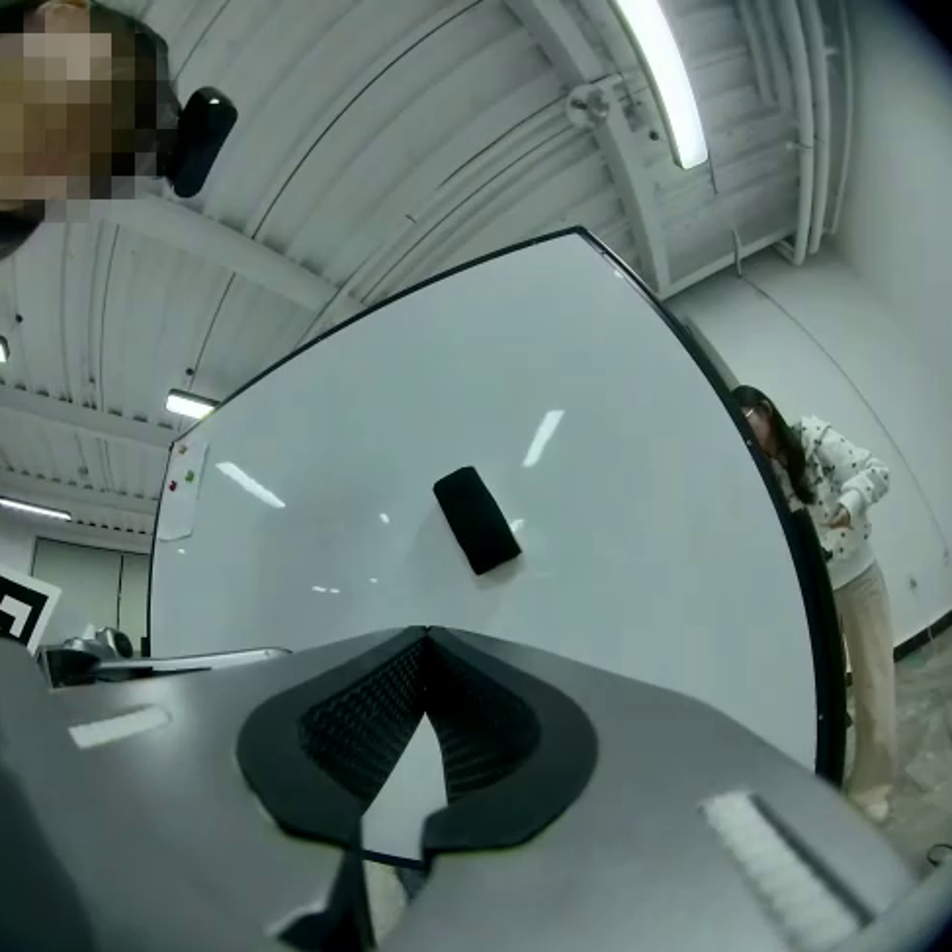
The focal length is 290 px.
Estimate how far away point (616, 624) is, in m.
0.24
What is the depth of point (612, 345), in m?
0.31
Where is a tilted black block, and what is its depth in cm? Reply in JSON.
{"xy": [477, 519], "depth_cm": 29.4}
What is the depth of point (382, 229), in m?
1.20
